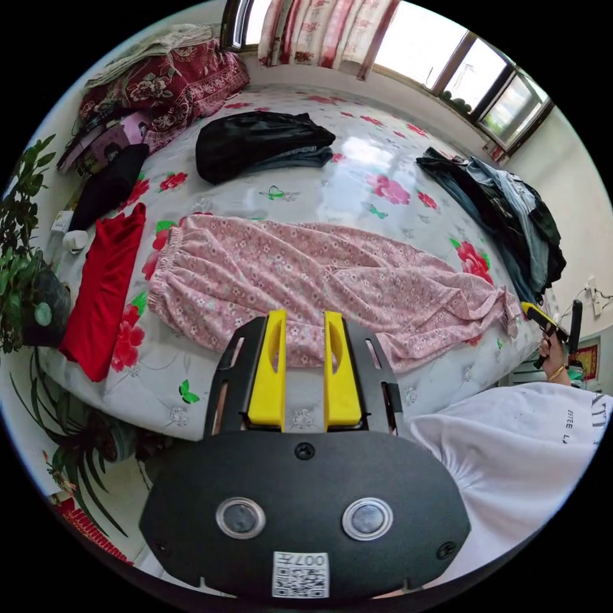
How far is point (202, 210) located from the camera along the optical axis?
286 mm

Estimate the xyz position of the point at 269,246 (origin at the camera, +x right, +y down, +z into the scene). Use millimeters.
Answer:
(-62, -105, 277)

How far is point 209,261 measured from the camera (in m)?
0.25

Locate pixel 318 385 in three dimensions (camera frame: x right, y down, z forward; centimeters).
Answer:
(1.5, 10.3, 23.7)

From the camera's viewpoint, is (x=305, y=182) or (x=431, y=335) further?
(x=305, y=182)

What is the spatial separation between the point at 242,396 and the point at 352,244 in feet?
1.00

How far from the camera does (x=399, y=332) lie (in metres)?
0.29

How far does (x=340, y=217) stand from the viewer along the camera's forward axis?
1.087 feet

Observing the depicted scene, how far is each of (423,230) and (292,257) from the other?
13.77 inches

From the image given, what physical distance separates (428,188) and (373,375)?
2.297 ft

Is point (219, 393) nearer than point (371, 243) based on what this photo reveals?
Yes

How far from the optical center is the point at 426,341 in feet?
0.94

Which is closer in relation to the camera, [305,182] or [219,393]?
[219,393]

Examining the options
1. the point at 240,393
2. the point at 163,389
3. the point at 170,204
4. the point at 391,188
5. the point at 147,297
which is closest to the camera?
the point at 240,393

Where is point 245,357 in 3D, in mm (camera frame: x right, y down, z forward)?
(-31, 23, 83)

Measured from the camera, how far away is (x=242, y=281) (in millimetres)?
252

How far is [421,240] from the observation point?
35.9 cm

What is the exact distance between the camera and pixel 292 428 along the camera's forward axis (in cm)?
21.9

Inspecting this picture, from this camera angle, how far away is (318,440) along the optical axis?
49 mm

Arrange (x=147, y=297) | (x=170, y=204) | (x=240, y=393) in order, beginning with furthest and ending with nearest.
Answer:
(x=170, y=204) > (x=147, y=297) > (x=240, y=393)

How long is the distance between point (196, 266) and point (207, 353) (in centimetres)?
13.4

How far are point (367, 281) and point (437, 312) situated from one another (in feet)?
0.57

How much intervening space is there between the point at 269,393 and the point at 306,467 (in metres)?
0.03
